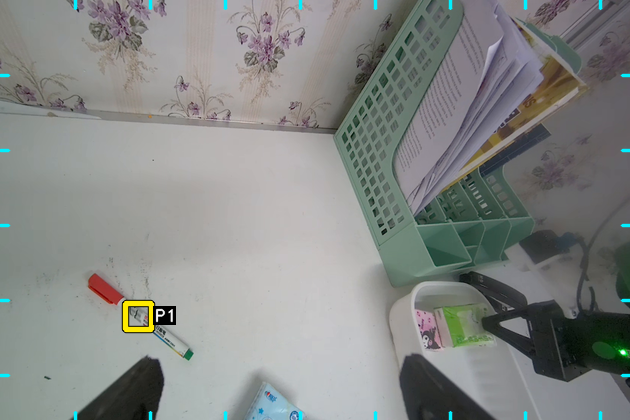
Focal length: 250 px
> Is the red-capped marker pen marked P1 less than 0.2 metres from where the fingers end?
No.
